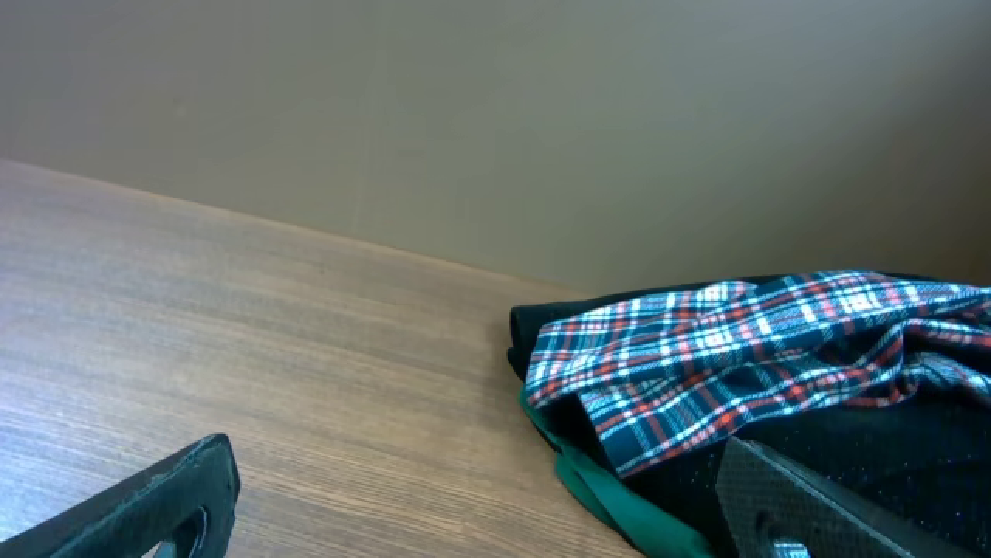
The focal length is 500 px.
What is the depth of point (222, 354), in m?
0.393
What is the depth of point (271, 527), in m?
0.272
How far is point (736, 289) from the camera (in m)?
0.381
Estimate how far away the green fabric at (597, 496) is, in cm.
32.5
